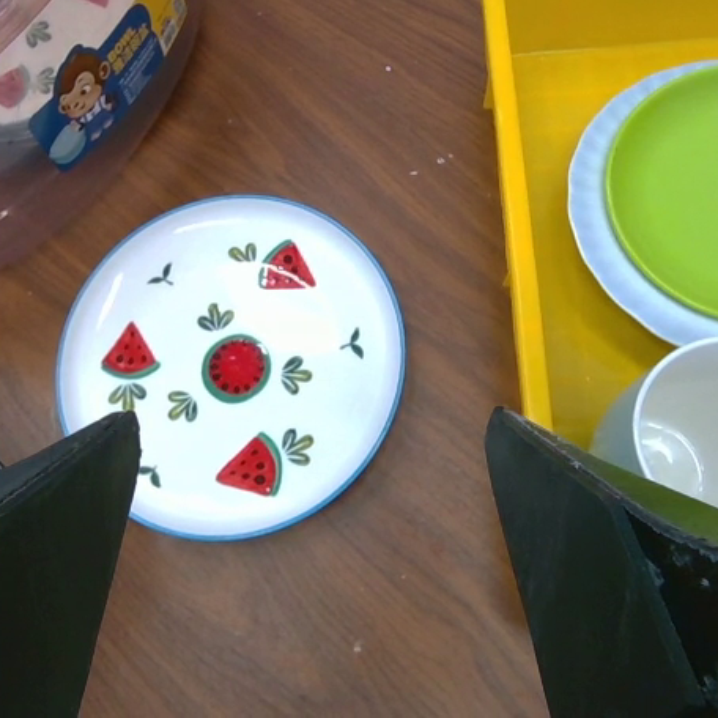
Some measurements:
Operator: On which side of the gripper's jaws does the white cup appear in the photo, left or right?
A: left
B: right
Robot: B
Operator: For horizontal centring in the photo, must the plate at (238, 323) travel left or right?
A: right
B: left
Robot: A
Operator: Will moving the gripper forward by 4 inches overshoot the plate at (238, 323) at the fingertips?
A: Yes
B: No
Robot: B
